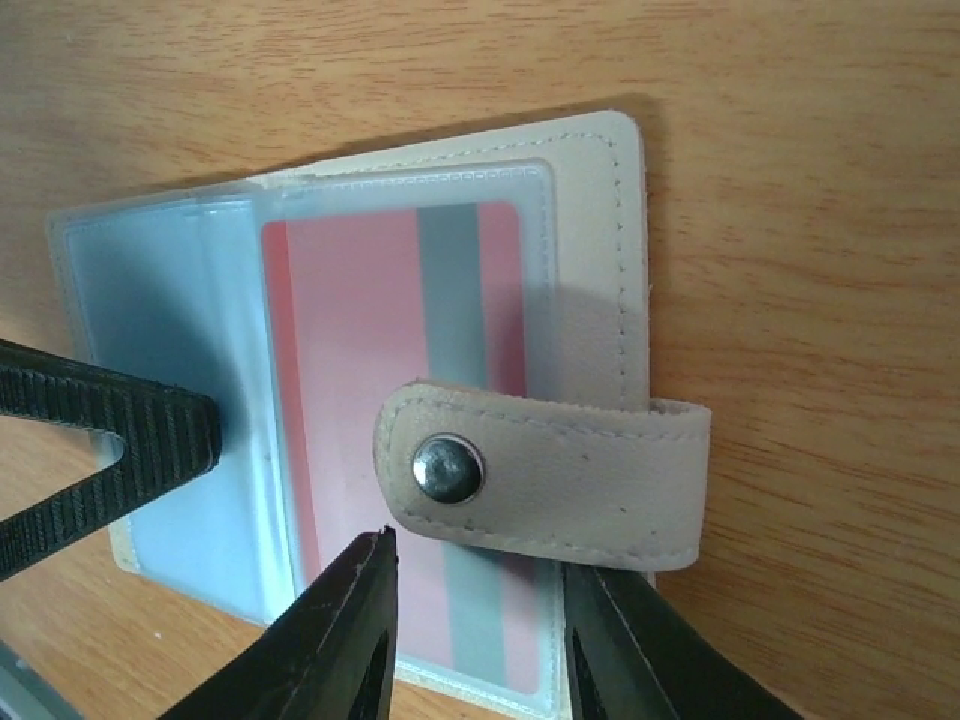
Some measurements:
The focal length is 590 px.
<question>In a straight line, how far is the red card near [353, 362] from the fingertips? Answer in centimeters.</question>
<answer>Approximately 4.1 cm.</answer>
<question>In a straight line, how far is the snap strap near [548, 476] from the fingertips? Answer in centimeters.</question>
<answer>Approximately 2.7 cm.</answer>
